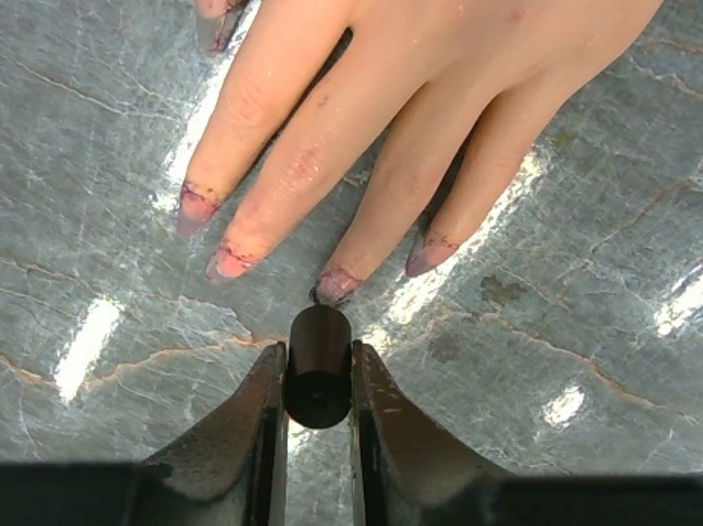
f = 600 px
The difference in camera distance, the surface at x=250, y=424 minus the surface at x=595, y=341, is -93 mm.
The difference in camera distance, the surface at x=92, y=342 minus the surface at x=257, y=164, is 34 mm.
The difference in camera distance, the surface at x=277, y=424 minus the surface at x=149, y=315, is -97 mm.
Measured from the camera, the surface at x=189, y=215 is 167 mm away.
